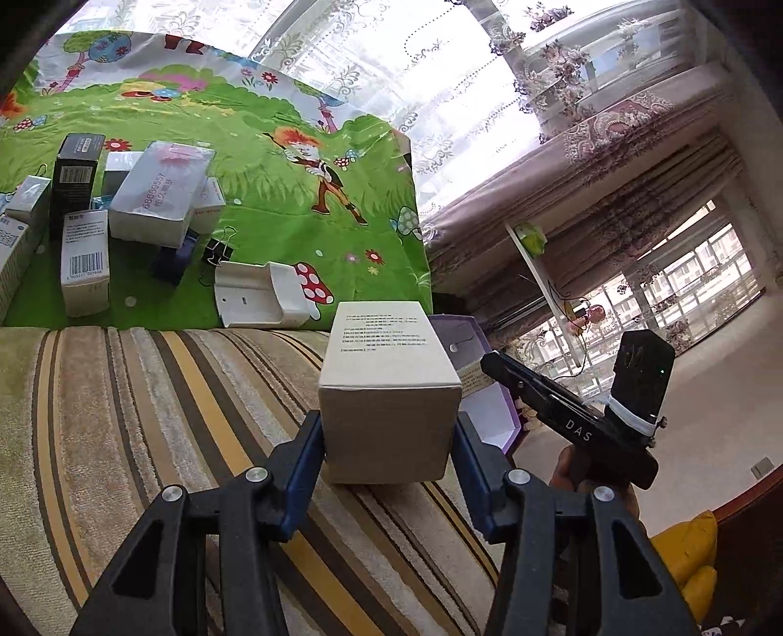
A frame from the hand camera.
Q: In this image, is the beige box @ 390,389 narrower than 10 centimeters?
A: Yes.
Q: Between the beige box @ 390,389 and the striped cushion @ 131,392, what's the distance?
A: 12.0 centimeters.
